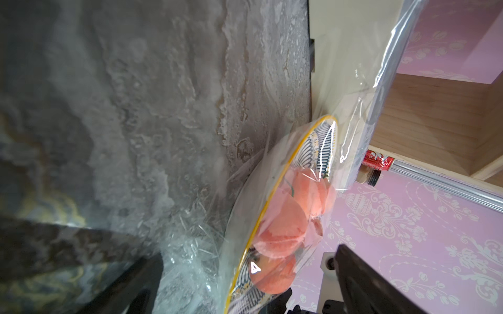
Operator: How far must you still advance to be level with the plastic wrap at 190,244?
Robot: About 1.6 cm along the axis.
